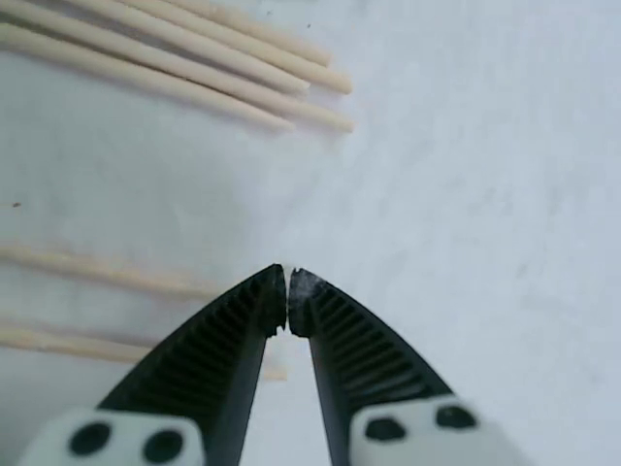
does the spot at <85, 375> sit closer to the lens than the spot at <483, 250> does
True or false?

True.

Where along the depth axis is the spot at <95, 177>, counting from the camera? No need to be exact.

148 millimetres.

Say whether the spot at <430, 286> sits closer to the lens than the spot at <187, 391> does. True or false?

False.

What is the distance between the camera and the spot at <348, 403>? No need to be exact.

86 millimetres.

